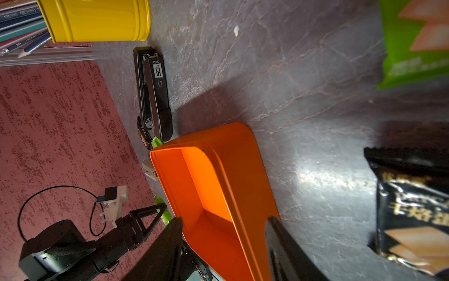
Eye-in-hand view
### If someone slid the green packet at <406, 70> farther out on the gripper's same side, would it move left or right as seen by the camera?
right

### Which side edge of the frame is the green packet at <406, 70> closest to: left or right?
right

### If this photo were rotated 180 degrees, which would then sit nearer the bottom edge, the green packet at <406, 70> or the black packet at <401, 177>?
the green packet

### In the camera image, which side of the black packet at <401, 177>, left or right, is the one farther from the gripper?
right

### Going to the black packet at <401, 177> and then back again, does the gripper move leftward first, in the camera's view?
no

